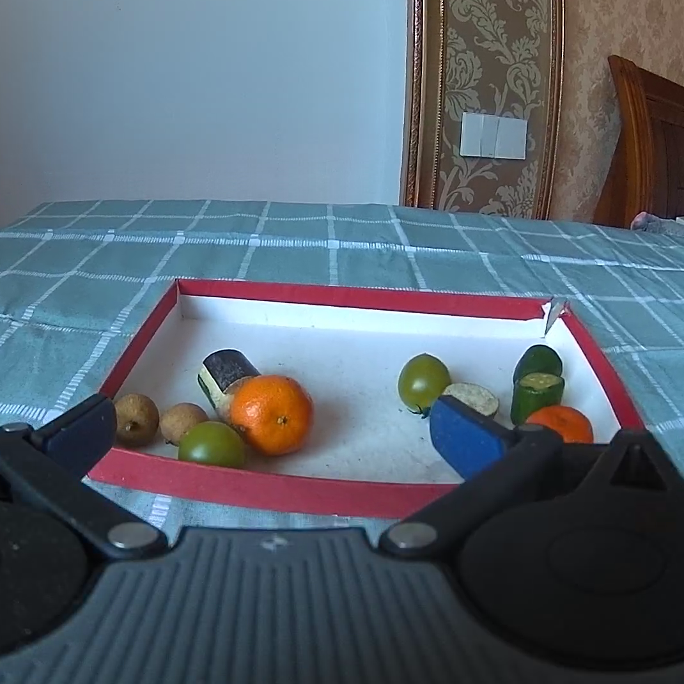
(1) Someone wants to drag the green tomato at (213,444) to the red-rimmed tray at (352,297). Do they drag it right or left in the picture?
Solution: Right.
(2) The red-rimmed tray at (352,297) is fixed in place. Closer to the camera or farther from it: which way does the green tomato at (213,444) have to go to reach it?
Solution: Farther.
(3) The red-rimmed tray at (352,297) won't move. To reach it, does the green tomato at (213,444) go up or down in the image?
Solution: Up.
